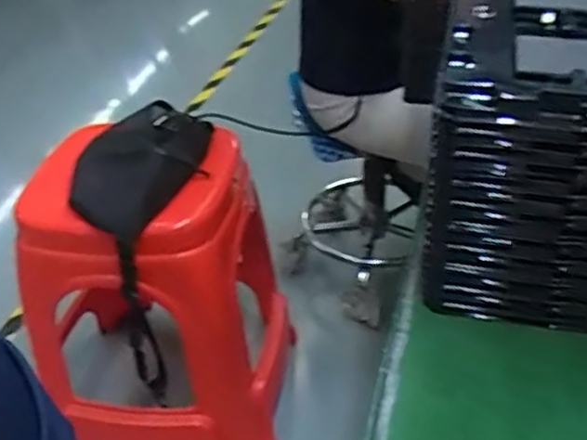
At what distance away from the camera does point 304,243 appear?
157.1cm

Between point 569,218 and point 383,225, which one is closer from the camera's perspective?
point 569,218

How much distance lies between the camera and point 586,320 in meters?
0.37

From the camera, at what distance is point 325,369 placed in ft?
4.79

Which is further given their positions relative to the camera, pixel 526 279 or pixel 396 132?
pixel 396 132

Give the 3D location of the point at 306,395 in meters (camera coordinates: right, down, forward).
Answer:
(0.028, 0.361, 1.449)

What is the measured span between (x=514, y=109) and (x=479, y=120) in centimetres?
1.6

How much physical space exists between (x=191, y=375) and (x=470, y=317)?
0.72m

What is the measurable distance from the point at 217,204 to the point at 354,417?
60.0cm

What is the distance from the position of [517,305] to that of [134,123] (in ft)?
2.56

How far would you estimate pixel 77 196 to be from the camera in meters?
0.95

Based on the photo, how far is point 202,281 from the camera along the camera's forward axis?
1032mm

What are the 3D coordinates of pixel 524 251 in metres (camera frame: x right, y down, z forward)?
(0.116, 0.016, 0.354)

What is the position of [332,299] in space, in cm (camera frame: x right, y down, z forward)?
(8.1, 16.7, 148.7)

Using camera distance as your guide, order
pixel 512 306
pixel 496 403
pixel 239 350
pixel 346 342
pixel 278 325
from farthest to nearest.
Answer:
1. pixel 346 342
2. pixel 278 325
3. pixel 239 350
4. pixel 512 306
5. pixel 496 403

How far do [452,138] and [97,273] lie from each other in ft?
2.42

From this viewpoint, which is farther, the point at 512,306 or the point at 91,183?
the point at 91,183

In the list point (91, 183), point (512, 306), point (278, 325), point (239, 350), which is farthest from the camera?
point (278, 325)

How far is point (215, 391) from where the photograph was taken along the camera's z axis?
1048 millimetres

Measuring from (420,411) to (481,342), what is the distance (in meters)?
0.06

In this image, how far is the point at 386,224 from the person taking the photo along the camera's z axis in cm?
156.8

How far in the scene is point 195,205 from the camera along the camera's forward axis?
3.262 ft

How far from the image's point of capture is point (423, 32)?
56.5 cm
